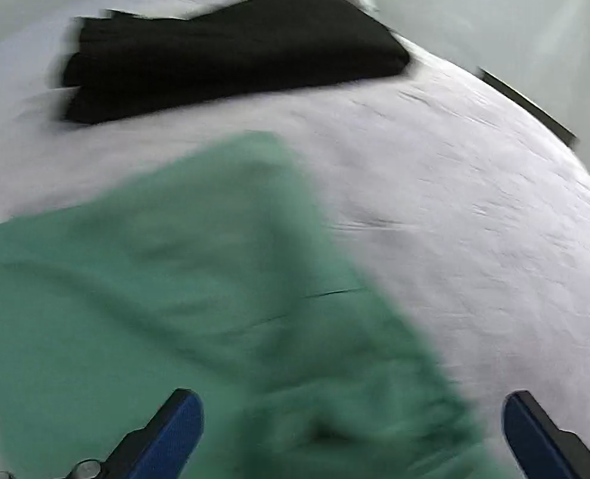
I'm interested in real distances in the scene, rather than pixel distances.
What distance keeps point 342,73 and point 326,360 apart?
1.062 ft

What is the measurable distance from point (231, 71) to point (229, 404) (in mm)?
332

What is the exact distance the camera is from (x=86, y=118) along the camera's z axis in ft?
1.253

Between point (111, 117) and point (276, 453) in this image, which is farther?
point (111, 117)

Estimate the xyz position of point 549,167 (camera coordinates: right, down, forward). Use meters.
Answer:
(0.288, -0.094, 0.351)

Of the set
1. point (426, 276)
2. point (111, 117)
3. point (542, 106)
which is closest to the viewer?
point (426, 276)

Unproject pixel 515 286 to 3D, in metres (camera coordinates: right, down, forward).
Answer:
(0.183, 0.036, 0.268)

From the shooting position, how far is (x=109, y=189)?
12.13 inches

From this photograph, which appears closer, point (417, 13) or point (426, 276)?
point (426, 276)

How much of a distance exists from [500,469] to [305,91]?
1.317ft

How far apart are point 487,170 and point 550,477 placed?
33.3 centimetres

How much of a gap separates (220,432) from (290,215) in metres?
0.166

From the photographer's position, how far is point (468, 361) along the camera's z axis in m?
0.230

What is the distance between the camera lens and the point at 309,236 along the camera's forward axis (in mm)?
278

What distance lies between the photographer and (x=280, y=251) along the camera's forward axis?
27.1cm

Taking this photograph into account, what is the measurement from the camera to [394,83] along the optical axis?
41.1cm

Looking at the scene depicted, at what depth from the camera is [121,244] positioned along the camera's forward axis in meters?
0.274

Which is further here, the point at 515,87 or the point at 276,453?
the point at 515,87

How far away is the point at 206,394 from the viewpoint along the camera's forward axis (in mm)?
212

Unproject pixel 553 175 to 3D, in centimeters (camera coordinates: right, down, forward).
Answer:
(29.0, -8.4, 34.4)

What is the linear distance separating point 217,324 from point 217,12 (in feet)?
1.588

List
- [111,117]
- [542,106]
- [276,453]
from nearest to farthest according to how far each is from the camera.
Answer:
[276,453], [111,117], [542,106]

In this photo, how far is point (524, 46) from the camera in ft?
2.927
